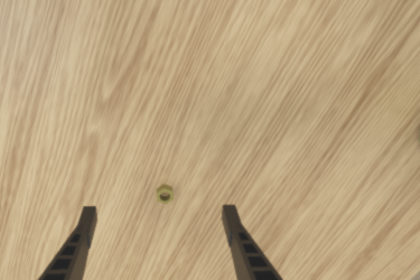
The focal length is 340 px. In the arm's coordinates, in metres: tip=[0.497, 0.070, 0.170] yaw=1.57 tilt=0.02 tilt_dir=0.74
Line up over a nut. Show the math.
Nut: pixel (167, 197)
Where the gripper would land: (158, 141)
Error right in the image ≈ 0.007 m
Error up in the image ≈ -0.047 m
Image right, in the arm's axes = (cos(yaw), sin(yaw)) = (cos(1.57), sin(1.57)) = (0.001, 1.000)
Image up, in the arm's axes = (-sin(yaw), cos(yaw)) = (-1.000, 0.001)
Move = error right × image right + error up × image up = 0.007 × (0.001, 1.000) + (-0.047) × (-1.000, 0.001) = (0.047, 0.007) m
Target = tip + move = (0.497, 0.070) + (0.047, 0.007) = (0.544, 0.077) m
Distance to move = √(0.047² + 0.007²) = 0.048 m
Lined up before the move (within 0.02 m)? 0.048 ≥ 0.02, so no
